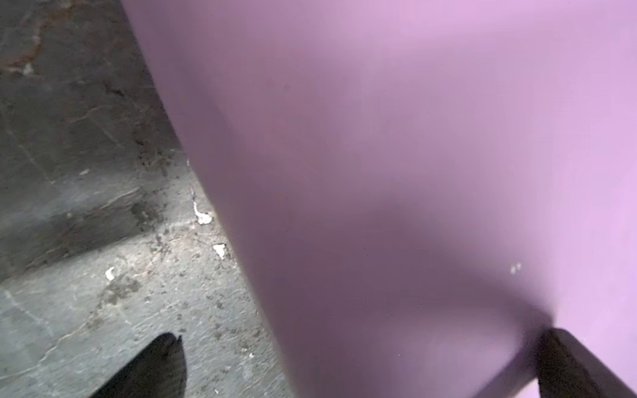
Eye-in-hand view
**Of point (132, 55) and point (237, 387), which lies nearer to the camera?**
point (132, 55)

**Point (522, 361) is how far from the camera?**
11.0 cm

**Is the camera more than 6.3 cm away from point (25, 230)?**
yes

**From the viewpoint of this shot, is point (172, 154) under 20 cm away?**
yes

